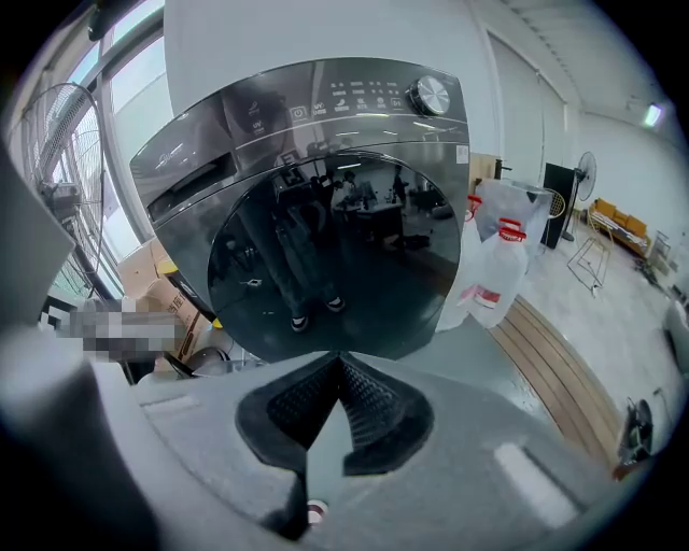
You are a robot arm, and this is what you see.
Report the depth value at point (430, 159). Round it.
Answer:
Roughly 21 cm.
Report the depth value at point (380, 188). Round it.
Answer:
Roughly 21 cm.
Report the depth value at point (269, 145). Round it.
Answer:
Roughly 16 cm.
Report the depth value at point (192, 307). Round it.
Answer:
Roughly 92 cm.
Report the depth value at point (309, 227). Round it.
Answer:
Roughly 23 cm.
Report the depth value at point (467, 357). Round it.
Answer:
Roughly 52 cm.
